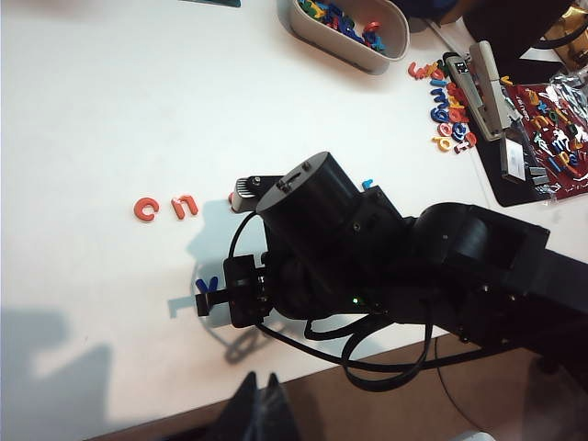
1. How far is point (102, 64) to point (360, 148), in inches? Digits only.
13.1
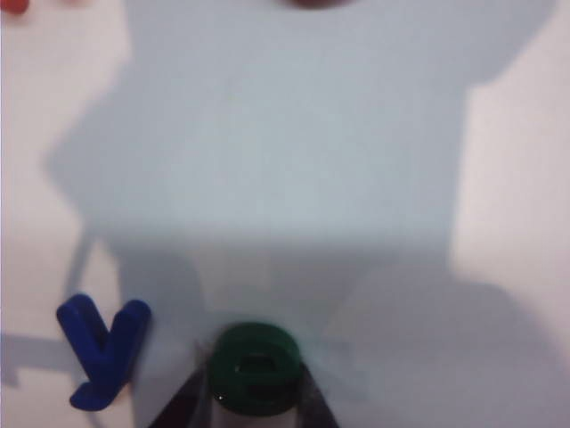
2. How far is point (245, 306) to point (67, 354), in inches? Digits only.
2.1
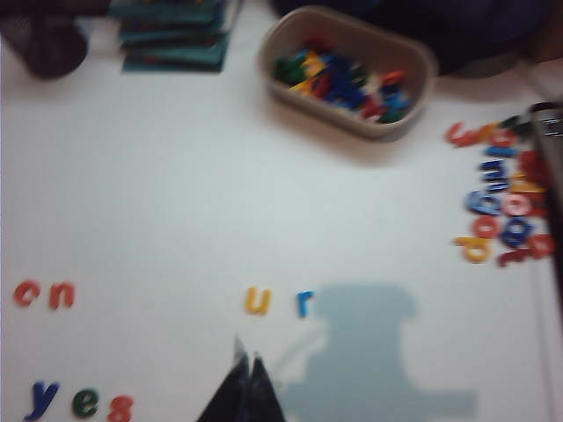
3. How far is point (162, 210) to point (454, 100), in inches? Digits only.
13.9
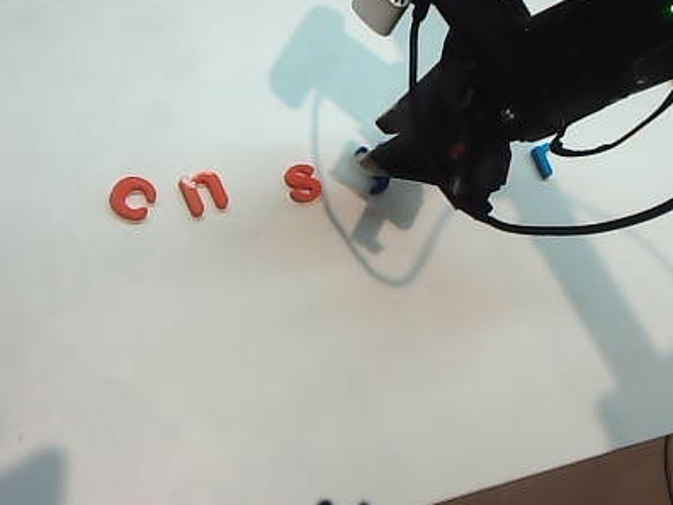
4. How far is point (7, 118) to point (138, 453), in inches? Digits only.
7.5
